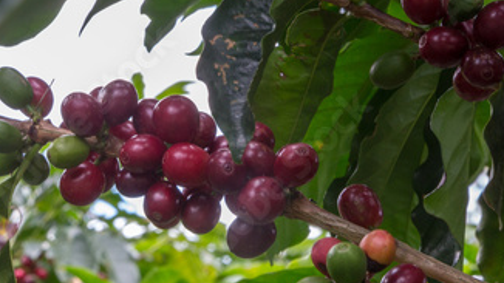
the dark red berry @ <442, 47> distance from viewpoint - 32 cm
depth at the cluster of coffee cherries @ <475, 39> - 33 cm
